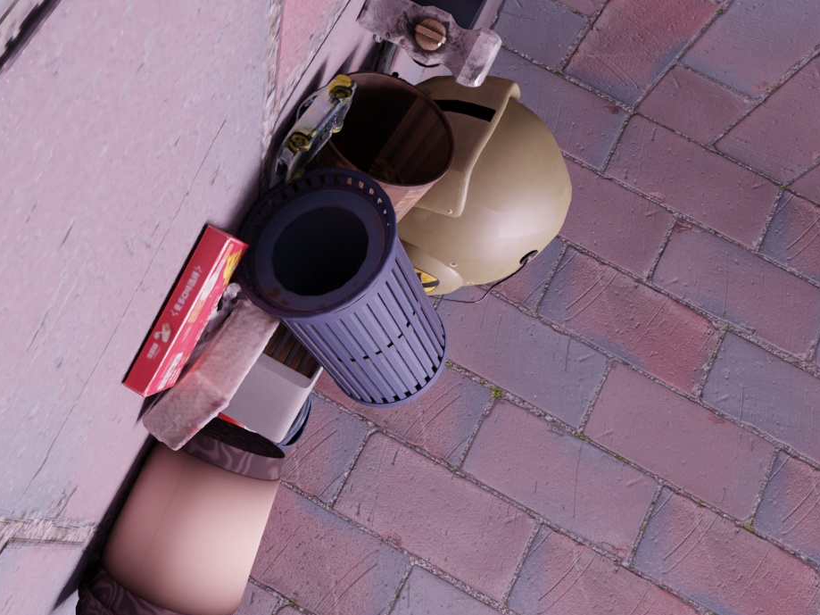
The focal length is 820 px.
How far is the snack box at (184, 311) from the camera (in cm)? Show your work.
Opposite edges: (228, 233), (141, 395)
Physical size ≈ 14.1 cm
Apparent size = sqrt((228 - 141)^2 + (395 - 233)^2) = 184 px
Distance = focal length * physical size / apparent size = 820 * 14.1 / 184 = 62.8 cm
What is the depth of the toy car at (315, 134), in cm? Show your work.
Opposite edges: (356, 86), (271, 177)
Physical size ≈ 10.3 cm
Apparent size = sqrt((356 - 271)^2 + (177 - 86)^2) = 125 px
Distance = focal length * physical size / apparent size = 820 * 10.3 / 125 = 67.6 cm
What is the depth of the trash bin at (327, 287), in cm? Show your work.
Opposite edges: (263, 194), (441, 371)
Physical size ≈ 23.4 cm
Apparent size = sqrt((441 - 263)^2 + (371 - 194)^2) = 251 px
Distance = focal length * physical size / apparent size = 820 * 23.4 / 251 = 76.4 cm
